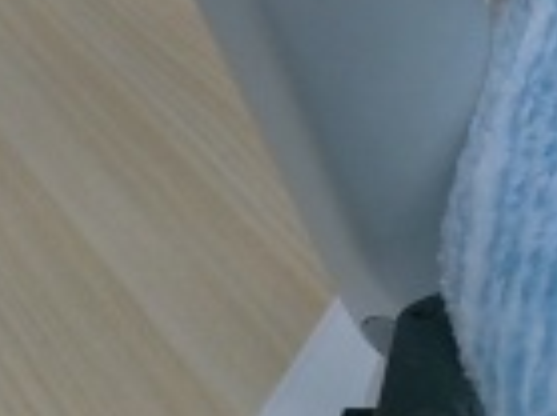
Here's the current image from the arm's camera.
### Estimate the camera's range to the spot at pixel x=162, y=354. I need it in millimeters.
178 mm

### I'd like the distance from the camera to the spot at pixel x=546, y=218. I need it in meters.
0.079 m

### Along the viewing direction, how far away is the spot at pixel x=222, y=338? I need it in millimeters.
176 mm

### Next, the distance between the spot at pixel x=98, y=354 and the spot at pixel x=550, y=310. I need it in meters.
0.124 m

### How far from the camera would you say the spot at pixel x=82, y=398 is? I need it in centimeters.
17.6 cm

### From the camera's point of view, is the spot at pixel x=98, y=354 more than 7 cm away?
yes

